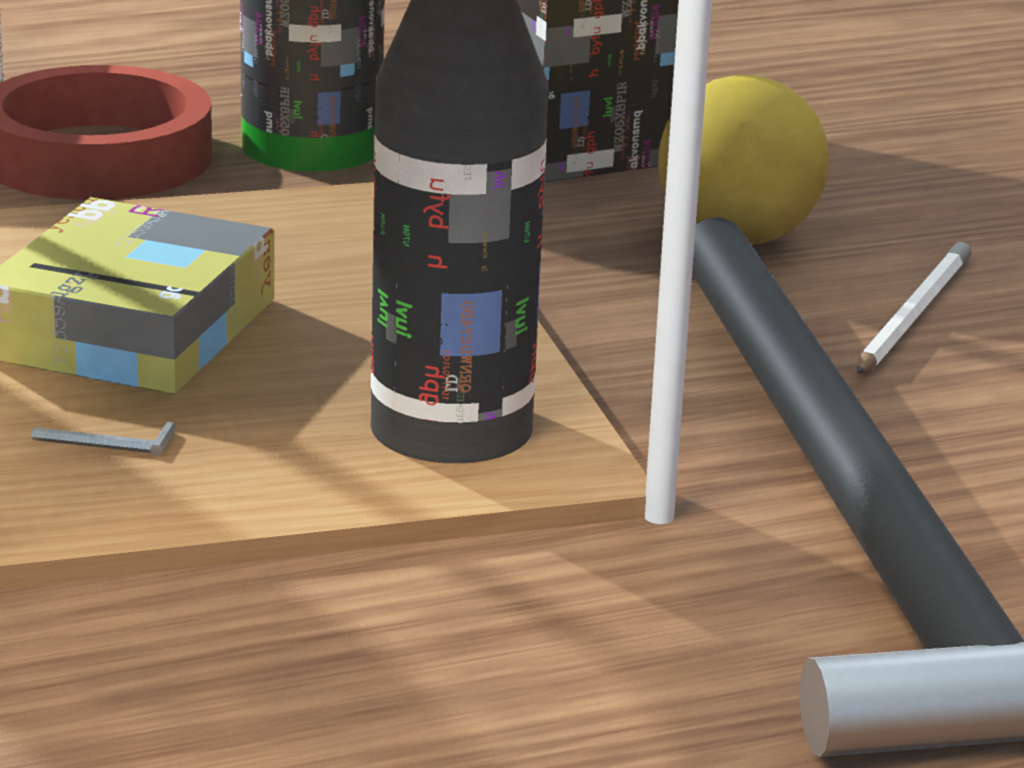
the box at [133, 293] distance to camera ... 87.6 centimeters
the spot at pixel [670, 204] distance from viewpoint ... 77.5 centimeters
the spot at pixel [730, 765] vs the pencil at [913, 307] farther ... the pencil at [913, 307]
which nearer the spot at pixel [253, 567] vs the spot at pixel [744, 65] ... the spot at pixel [253, 567]
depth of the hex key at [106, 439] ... 83.5 centimeters
